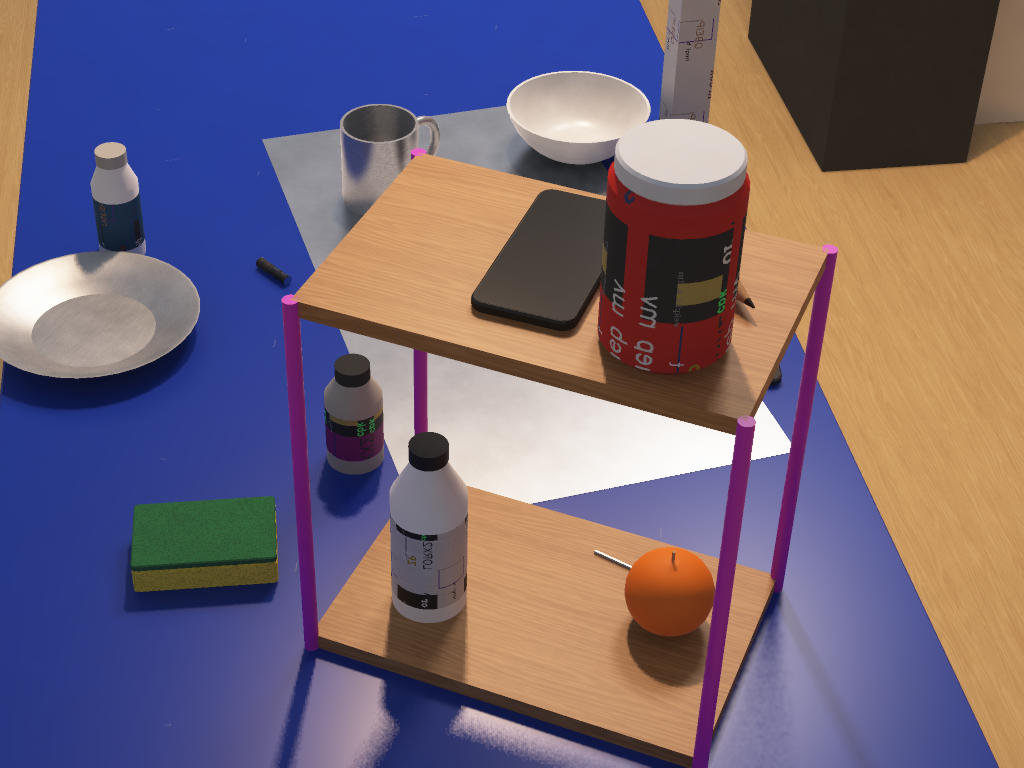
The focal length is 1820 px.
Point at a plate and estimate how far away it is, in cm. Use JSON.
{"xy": [94, 314], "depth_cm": 173.3}
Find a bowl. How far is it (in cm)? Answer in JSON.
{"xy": [576, 114], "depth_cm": 203.6}
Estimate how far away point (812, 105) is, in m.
3.510
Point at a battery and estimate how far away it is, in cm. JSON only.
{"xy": [273, 271], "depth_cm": 178.7}
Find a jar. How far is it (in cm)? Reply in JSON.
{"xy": [672, 245], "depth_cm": 108.3}
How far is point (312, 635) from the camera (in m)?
1.394
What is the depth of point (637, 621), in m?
1.391
